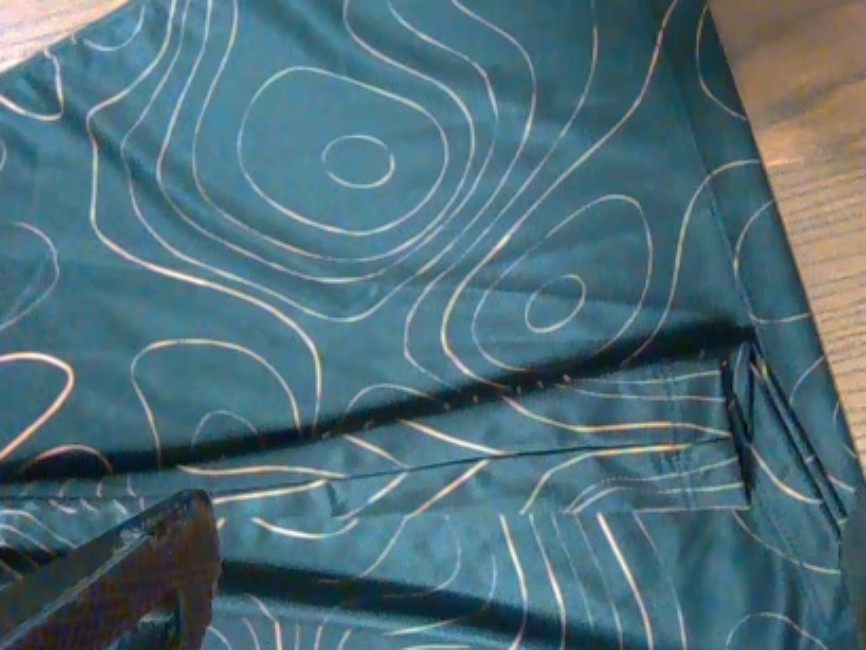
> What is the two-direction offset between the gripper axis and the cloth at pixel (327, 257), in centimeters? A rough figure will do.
left: 8 centimeters, down: 3 centimeters
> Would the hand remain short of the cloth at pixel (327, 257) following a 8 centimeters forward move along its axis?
yes
